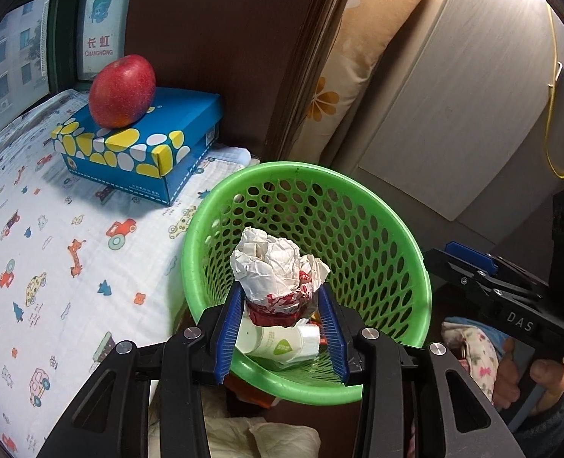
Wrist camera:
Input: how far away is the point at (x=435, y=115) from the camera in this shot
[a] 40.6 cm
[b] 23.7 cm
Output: a
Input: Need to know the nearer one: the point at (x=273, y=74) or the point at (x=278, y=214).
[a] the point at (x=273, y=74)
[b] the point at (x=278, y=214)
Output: a
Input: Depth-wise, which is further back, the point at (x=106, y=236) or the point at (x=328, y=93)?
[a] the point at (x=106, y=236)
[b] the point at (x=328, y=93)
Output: b
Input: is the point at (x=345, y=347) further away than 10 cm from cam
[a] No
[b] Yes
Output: a
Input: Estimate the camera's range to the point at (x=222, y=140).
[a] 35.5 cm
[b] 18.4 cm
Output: a
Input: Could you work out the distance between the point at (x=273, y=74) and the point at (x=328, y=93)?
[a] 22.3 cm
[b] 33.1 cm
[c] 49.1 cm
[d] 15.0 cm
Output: b
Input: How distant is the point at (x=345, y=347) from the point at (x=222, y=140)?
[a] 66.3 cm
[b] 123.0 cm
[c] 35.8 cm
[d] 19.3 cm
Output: c
